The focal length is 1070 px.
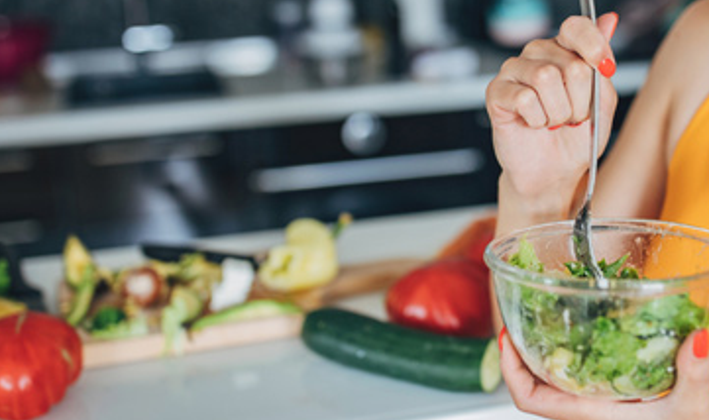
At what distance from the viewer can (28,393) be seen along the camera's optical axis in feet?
3.85

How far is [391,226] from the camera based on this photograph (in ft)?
5.86

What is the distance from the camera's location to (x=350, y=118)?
2788 mm

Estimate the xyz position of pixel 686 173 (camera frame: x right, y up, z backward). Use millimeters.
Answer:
(380, 41, -1199)

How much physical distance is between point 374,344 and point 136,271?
360 mm

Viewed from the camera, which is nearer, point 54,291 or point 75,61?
point 54,291

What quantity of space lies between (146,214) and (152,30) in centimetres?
68

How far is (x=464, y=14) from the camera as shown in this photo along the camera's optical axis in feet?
10.9

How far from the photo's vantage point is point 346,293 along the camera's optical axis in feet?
4.89

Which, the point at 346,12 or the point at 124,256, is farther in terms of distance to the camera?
the point at 346,12

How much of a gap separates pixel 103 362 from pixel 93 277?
13 cm

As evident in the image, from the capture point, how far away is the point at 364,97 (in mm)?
2747

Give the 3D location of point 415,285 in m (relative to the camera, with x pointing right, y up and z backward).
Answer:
(0.08, -0.09, -1.34)

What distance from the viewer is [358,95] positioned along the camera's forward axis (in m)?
2.74

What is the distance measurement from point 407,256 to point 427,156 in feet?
4.06

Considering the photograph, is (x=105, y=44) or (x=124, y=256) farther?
(x=105, y=44)

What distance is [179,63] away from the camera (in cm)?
324

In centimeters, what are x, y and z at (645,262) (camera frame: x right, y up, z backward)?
(27, -5, -98)

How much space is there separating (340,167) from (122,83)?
1.98 ft

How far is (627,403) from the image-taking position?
0.83 m

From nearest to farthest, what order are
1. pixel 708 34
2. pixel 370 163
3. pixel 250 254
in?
pixel 708 34 < pixel 250 254 < pixel 370 163

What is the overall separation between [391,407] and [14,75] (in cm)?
211

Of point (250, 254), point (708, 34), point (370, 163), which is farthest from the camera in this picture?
point (370, 163)
